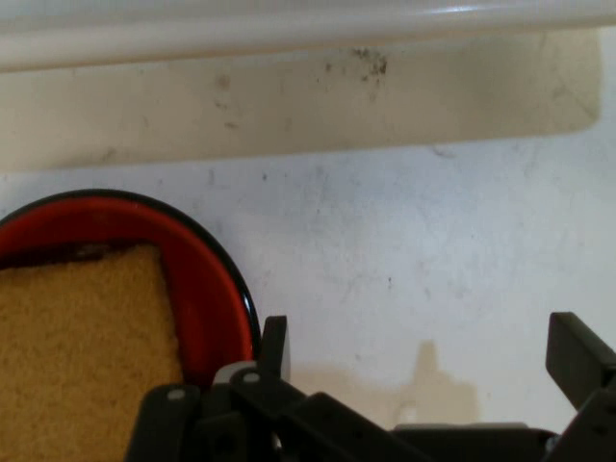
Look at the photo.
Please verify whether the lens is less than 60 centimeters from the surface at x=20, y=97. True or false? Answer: true
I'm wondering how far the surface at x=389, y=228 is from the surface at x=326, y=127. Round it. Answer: ~7 centimeters
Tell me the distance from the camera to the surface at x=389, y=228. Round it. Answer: ~32 centimeters
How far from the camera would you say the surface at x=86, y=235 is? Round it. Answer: ~29 centimeters
